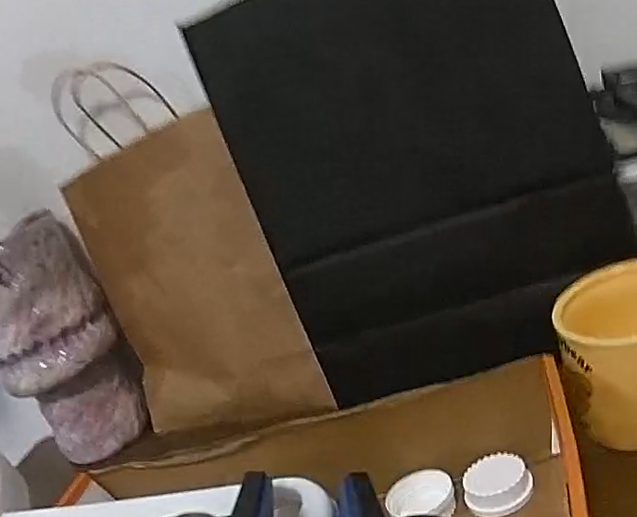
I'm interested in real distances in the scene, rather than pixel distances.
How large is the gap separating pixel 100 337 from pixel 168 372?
0.074 meters

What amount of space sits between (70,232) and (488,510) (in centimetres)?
49.3

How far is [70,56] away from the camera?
612mm

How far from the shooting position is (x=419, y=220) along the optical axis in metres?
0.475

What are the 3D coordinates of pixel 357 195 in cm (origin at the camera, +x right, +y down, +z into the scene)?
(2.7, -4.4, 48.2)

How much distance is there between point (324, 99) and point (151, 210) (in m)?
0.202

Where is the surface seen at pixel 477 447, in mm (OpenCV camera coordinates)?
(95, 110, 391)

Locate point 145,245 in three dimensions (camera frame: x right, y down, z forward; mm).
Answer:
(-154, -12, 603)

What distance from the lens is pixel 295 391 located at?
0.572 m

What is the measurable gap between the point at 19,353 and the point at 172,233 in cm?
19.0

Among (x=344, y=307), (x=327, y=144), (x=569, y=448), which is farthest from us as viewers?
(x=344, y=307)

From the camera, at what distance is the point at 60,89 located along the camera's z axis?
62.8 centimetres

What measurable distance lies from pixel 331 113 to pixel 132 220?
0.228 m

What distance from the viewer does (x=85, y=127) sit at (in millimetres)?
636

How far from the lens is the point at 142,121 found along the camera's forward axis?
2.033ft

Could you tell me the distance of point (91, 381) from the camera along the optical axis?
2.095 feet

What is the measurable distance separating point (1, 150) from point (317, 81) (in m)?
0.392

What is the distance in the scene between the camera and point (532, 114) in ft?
1.402

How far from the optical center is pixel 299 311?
20.76 inches

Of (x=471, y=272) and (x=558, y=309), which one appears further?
(x=471, y=272)

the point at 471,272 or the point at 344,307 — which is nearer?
the point at 471,272

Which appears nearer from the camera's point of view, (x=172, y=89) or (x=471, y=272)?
(x=471, y=272)

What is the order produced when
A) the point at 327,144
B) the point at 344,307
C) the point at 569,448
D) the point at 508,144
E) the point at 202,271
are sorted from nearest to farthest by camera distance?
1. the point at 569,448
2. the point at 508,144
3. the point at 327,144
4. the point at 344,307
5. the point at 202,271
